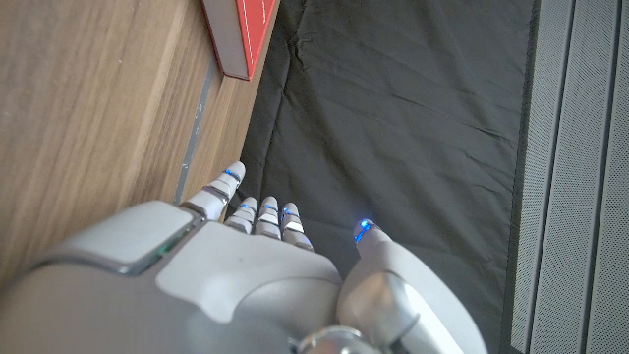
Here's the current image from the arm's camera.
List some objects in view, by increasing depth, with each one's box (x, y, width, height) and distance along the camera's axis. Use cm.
1. black cloth: [239, 0, 293, 353]; 62.0 cm
2. gray perforated metal panel: [511, 0, 61, 352]; 121.1 cm

